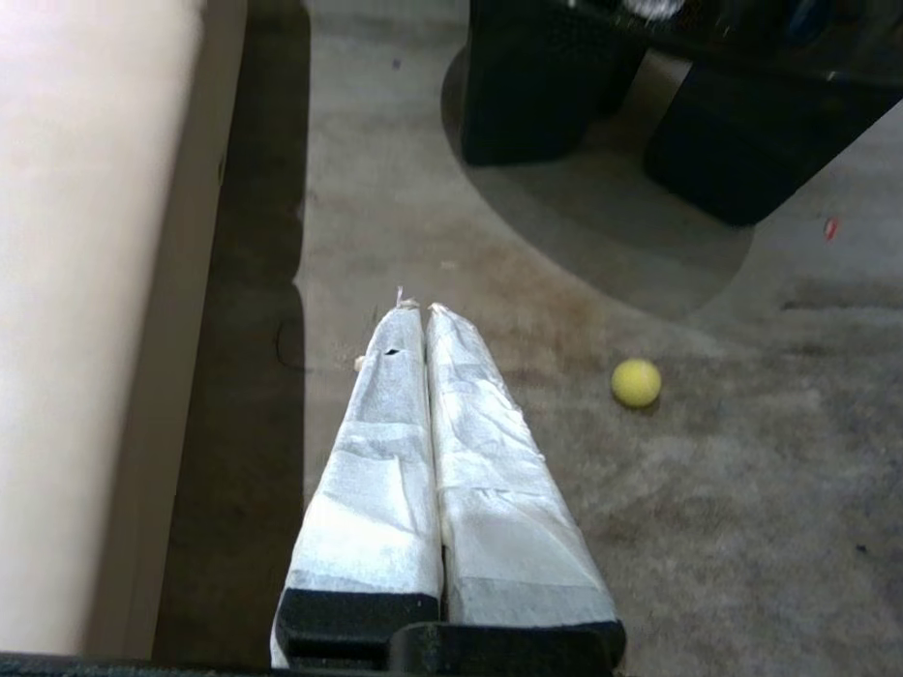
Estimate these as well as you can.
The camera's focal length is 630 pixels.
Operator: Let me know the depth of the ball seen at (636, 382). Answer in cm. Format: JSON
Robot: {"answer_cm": 86.8}
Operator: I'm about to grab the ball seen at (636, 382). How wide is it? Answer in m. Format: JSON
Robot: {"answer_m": 0.067}
